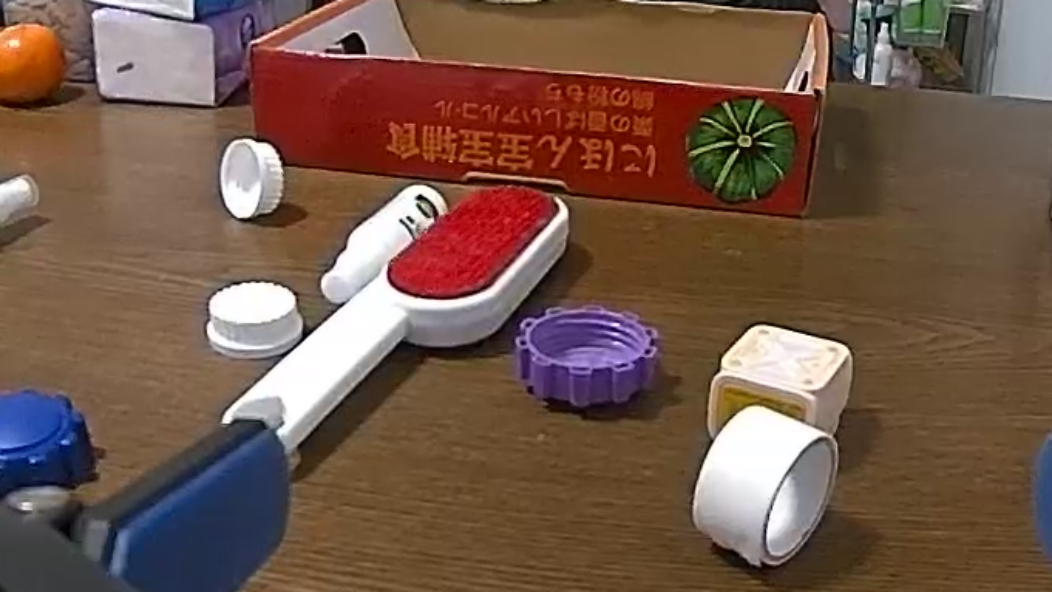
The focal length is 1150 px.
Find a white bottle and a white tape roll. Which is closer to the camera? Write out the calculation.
White bottle: at (410, 214), depth ≈ 54.5 cm
White tape roll: at (770, 472), depth ≈ 33.6 cm
Depths: 33.6 < 54.5
Closer: white tape roll
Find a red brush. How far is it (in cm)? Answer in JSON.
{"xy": [478, 261], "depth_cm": 49.7}
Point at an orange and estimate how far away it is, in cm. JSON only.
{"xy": [23, 59], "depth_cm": 75.3}
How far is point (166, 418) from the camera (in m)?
0.407
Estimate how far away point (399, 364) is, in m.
0.465
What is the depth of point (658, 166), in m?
0.645
